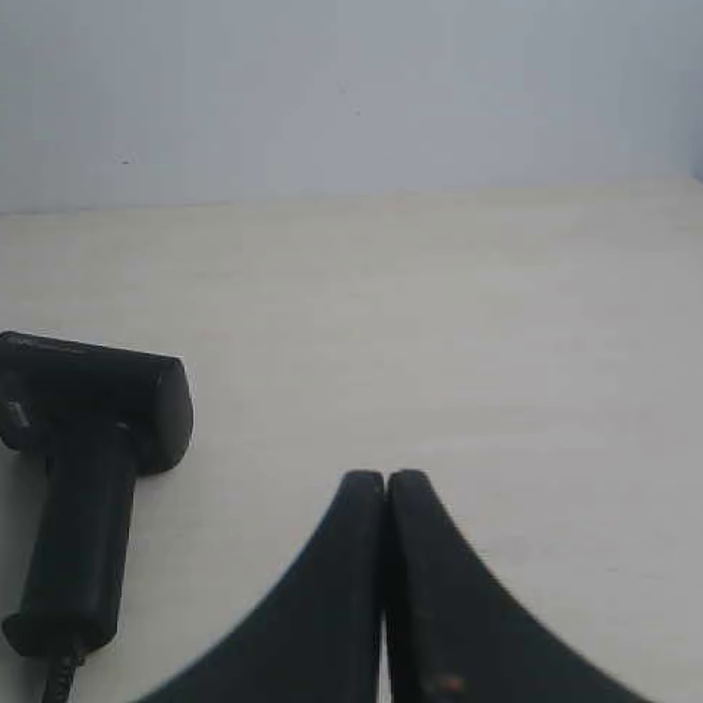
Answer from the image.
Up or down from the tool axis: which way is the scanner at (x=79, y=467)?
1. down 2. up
1. down
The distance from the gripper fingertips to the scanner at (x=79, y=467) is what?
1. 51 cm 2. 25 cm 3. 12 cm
2. 25 cm
